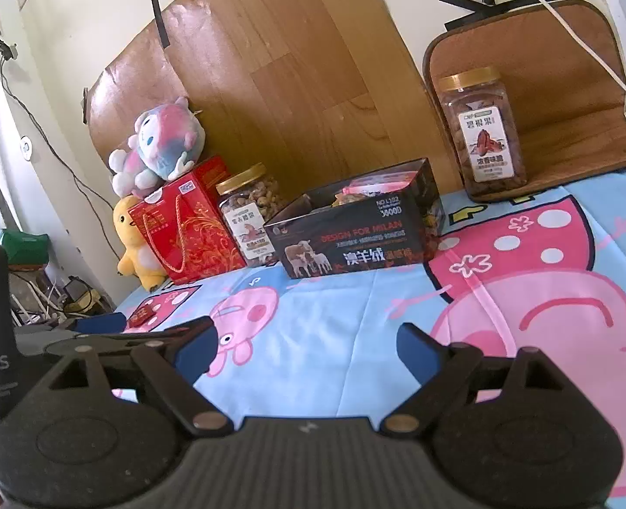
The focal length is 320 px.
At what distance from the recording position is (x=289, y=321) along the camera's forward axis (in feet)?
1.162

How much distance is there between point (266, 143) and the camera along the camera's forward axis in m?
0.584

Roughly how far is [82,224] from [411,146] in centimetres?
87.2

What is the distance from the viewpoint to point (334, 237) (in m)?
0.372

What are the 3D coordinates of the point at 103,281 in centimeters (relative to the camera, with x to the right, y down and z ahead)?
(-60.1, 7.9, 79.3)

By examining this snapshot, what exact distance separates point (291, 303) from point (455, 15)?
0.496 meters

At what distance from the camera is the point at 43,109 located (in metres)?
0.652

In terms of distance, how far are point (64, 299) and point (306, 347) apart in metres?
0.828

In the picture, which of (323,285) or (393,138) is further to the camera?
(393,138)

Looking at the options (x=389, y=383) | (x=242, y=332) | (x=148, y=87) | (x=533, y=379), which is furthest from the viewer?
(x=148, y=87)

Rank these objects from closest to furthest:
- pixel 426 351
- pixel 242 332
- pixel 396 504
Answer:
pixel 396 504 < pixel 426 351 < pixel 242 332

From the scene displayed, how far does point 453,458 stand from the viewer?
0.145 ft

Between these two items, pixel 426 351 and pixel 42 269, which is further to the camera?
pixel 42 269

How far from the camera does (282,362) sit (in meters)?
0.296

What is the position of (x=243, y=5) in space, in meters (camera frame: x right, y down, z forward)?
(-0.119, -0.436, 0.436)

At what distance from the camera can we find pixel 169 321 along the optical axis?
49.8 cm

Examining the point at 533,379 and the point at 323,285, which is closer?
the point at 533,379

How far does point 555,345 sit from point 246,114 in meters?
0.586

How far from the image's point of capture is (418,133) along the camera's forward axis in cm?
49.5

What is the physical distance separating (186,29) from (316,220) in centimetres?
48.4

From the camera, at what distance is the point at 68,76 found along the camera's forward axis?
24.12 inches

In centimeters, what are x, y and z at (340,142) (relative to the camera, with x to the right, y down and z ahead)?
(4.9, -19.6, 54.5)

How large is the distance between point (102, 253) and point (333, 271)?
75.8cm
